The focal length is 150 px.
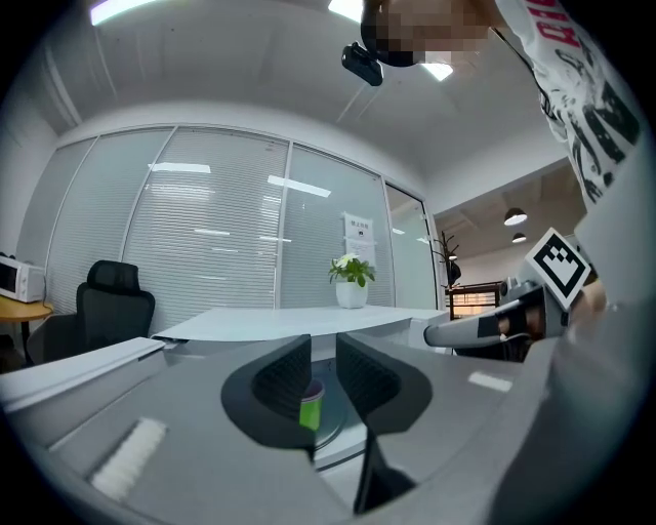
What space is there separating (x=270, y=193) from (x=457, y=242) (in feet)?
11.924

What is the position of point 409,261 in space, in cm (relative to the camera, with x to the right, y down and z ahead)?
(96.1, 3.3, 164.2)

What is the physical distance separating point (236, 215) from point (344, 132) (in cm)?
161.8

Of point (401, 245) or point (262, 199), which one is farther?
point (401, 245)

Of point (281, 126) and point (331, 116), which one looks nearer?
point (281, 126)

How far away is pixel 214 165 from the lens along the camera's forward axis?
87.2cm

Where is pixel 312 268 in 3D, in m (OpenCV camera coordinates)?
(-0.095, 0.063, 1.075)

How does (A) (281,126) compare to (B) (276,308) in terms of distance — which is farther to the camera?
(A) (281,126)

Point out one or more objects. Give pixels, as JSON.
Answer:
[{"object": "green cup", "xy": [309, 408]}]

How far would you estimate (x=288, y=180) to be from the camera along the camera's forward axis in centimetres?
111.4

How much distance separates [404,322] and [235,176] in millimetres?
1255

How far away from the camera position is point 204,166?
83.7 cm

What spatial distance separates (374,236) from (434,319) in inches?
49.45

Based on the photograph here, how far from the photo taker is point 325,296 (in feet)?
3.546

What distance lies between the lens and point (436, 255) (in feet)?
6.161

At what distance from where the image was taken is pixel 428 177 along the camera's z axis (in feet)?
6.986

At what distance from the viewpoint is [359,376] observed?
7.6 centimetres

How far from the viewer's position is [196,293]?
28.54 inches
